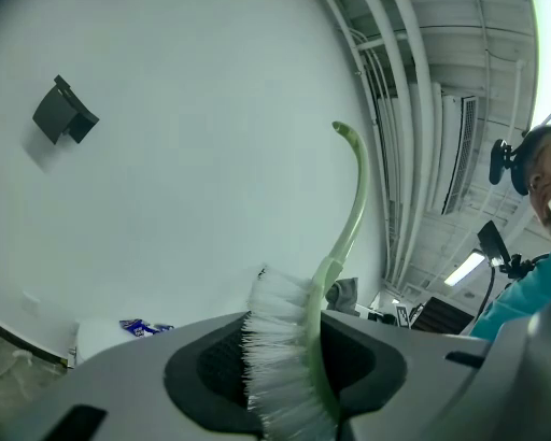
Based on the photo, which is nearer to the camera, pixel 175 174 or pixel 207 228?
pixel 175 174

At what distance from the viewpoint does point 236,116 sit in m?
0.60

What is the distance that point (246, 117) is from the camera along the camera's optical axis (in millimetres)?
629

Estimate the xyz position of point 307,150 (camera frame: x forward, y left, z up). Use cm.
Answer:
(88.8, -17.8, 40.5)

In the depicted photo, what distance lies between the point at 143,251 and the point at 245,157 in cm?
55.3

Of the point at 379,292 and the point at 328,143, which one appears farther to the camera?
the point at 379,292

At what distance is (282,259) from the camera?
3.308 feet

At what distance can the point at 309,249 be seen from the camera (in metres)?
1.16

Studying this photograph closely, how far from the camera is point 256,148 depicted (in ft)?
2.30

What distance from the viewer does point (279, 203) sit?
869 millimetres

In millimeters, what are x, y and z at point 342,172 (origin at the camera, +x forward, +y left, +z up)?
(1171, -510, 373)

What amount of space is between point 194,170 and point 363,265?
2.36 m

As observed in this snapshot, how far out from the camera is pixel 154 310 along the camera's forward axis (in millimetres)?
564

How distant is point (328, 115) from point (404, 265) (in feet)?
10.16

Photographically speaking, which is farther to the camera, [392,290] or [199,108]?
[392,290]

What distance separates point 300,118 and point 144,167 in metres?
0.76

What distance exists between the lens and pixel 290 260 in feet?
3.48
